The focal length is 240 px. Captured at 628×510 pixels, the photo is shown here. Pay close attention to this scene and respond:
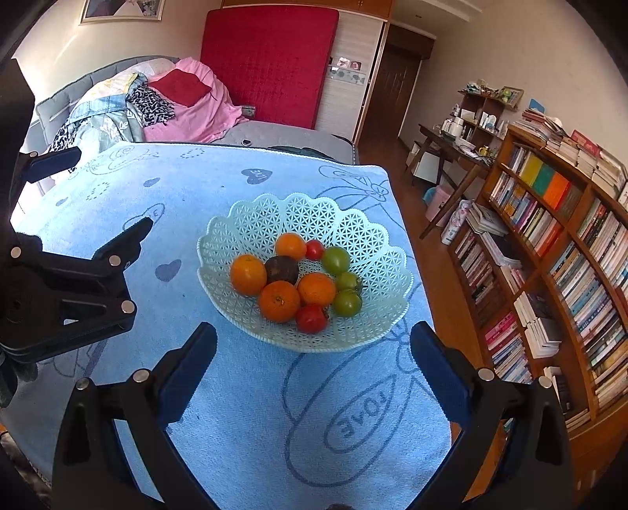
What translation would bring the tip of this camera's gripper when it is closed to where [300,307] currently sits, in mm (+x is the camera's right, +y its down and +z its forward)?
(-11, 10, 93)

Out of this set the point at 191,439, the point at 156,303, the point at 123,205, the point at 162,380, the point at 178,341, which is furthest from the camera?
the point at 123,205

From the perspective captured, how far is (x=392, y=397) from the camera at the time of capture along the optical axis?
19.2 cm

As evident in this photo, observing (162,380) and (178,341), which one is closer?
(162,380)

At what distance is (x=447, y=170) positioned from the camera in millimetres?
2361

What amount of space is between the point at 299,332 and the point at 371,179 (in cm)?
43.3

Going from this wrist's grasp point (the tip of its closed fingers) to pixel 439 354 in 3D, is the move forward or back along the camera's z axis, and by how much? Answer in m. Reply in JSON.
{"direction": "back", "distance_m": 0.050}

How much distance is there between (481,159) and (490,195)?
27.0 cm

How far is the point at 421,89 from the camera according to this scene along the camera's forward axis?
11.702 ft

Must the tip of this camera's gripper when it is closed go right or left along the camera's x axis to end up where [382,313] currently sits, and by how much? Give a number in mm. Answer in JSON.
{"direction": "right", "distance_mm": 68}

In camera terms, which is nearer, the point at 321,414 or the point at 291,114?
the point at 321,414

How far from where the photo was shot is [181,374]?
0.239ft

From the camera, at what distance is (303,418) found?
0.543 ft

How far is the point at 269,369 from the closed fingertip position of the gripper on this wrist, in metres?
0.10

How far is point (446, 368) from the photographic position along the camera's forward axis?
0.239ft

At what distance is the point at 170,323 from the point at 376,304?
0.21 metres

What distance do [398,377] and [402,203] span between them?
7.145ft

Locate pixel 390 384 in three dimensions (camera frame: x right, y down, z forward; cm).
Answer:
(7.7, 12.3, 20.2)

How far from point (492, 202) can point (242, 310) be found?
5.602 ft

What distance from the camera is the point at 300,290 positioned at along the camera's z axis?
231 millimetres

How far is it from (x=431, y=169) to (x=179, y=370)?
299.7 cm

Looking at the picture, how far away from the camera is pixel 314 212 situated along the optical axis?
12.57 inches

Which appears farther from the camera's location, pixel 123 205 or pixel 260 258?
pixel 123 205

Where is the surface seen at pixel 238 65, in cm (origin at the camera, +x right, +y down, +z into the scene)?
(-94.1, -247.5, 227.5)

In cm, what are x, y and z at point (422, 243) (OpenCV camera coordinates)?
(85.8, -11.1, 172.4)

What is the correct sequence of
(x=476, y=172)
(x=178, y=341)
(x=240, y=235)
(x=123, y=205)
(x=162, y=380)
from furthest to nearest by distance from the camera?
(x=476, y=172), (x=123, y=205), (x=240, y=235), (x=178, y=341), (x=162, y=380)

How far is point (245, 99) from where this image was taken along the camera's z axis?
2566mm
